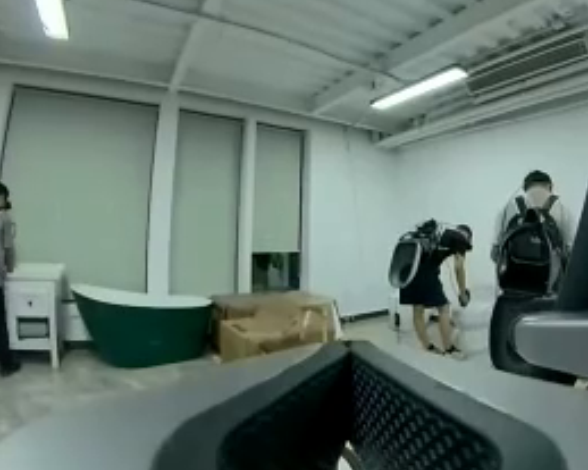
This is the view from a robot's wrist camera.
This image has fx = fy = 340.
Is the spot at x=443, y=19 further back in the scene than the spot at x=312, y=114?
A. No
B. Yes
A
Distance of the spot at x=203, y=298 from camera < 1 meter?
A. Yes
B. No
B
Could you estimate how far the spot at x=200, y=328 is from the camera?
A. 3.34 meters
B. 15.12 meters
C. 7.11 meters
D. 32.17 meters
A
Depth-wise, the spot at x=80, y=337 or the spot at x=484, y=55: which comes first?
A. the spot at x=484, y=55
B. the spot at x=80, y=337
A
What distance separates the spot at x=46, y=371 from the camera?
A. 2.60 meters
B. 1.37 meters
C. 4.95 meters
A
